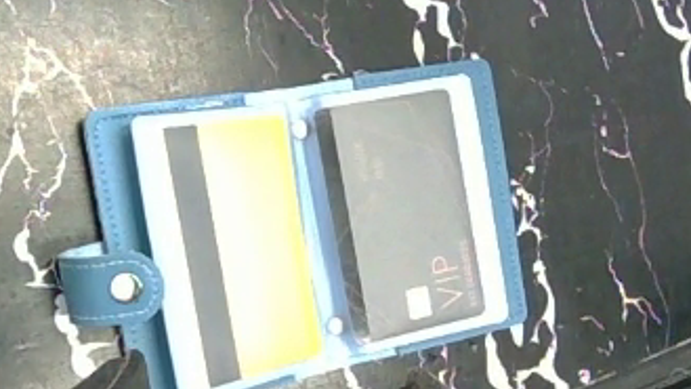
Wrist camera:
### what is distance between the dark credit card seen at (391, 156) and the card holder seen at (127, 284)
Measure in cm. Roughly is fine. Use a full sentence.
The 3D distance between the dark credit card seen at (391, 156) and the card holder seen at (127, 284) comes to 11 cm.

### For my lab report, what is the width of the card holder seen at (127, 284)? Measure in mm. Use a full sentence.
The real-world width of the card holder seen at (127, 284) is close to 100 mm.

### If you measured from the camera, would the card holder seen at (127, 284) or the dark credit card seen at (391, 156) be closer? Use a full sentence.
Between the card holder seen at (127, 284) and the dark credit card seen at (391, 156), the one that comes first in depth is the card holder.

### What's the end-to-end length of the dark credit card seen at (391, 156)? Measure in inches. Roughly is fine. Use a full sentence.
Taking its longest dimension, the dark credit card seen at (391, 156) measures about 3 in.

